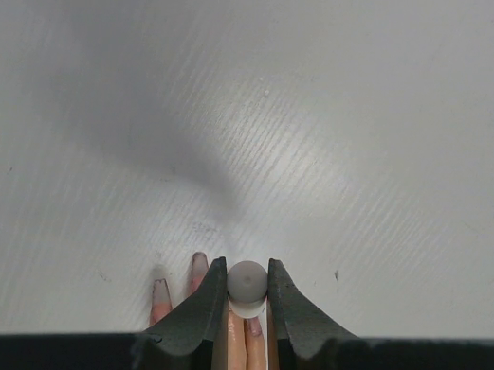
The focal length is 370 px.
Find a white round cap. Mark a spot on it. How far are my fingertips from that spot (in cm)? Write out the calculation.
Where the fingertips would meet: pixel (249, 267), depth ~ 14.9 cm
White round cap: pixel (247, 277), depth ~ 13.5 cm
Forward = object depth - fingertip depth = 13.5 - 14.9 = -1.4 cm
Right of the fingertips ~ -0.1 cm
Down from the fingertips ~ 0.2 cm
Straight-line distance = sqrt(forward**2 + right**2 + down**2) = sqrt((-1.4)**2 + (-0.1)**2 + 0.2**2) = 1.4 cm
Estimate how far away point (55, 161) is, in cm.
16.0
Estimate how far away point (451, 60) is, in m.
0.17
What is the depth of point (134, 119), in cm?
15.9
